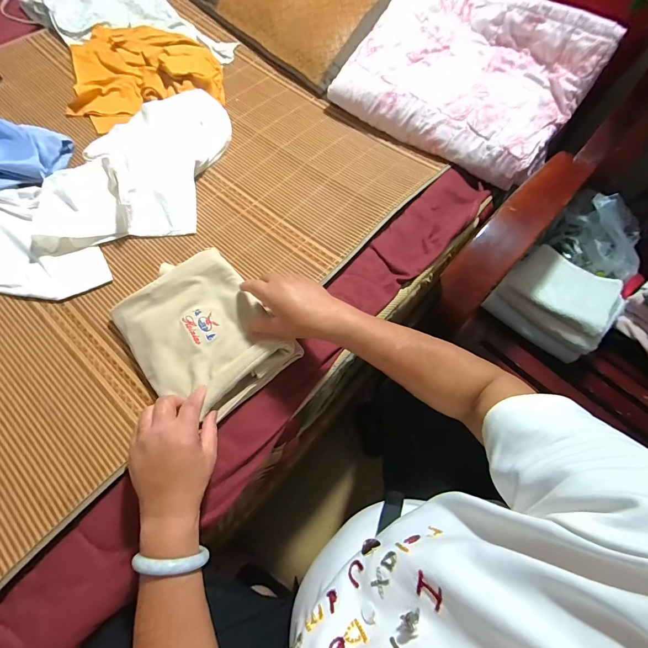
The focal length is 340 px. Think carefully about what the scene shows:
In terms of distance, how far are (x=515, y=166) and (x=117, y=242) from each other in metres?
0.741

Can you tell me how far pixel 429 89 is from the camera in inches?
26.68

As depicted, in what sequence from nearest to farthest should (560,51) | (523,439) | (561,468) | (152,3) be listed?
(561,468), (523,439), (560,51), (152,3)

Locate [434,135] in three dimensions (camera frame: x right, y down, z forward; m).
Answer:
(0.220, -0.375, 0.676)

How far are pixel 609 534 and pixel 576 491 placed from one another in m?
0.040

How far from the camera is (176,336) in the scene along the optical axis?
1.603ft

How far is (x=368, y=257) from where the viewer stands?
23.34 inches

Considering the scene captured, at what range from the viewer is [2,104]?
0.755 m

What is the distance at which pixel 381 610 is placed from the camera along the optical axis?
0.282 meters

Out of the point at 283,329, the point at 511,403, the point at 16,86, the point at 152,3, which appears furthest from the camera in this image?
the point at 152,3

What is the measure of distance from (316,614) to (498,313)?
0.580 m

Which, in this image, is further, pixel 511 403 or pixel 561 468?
pixel 511 403

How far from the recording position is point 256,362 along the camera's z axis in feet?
1.522

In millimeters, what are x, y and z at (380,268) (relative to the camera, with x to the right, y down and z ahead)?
(97, -96, 587)

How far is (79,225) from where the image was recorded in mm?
579

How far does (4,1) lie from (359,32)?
95.5 cm

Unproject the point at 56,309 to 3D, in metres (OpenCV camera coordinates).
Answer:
(-0.422, -0.023, 0.536)

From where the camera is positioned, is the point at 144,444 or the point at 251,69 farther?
the point at 251,69

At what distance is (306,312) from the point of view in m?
0.429

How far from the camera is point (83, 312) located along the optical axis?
1.768ft

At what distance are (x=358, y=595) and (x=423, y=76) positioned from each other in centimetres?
85.6

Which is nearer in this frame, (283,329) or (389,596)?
(389,596)

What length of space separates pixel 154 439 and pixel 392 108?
2.398ft
